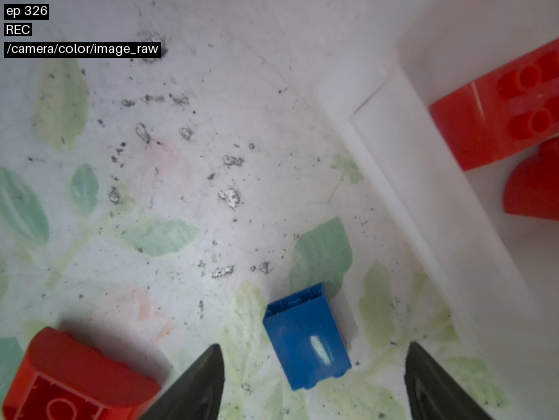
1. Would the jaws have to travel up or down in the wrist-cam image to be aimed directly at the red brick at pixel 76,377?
Down
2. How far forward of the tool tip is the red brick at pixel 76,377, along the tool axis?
0.5 centimeters
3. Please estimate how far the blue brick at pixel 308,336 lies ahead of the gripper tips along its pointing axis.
1.8 centimeters
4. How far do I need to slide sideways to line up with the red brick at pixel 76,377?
Left 11.6 centimeters
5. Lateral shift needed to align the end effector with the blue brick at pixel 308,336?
Left 0.4 centimeters
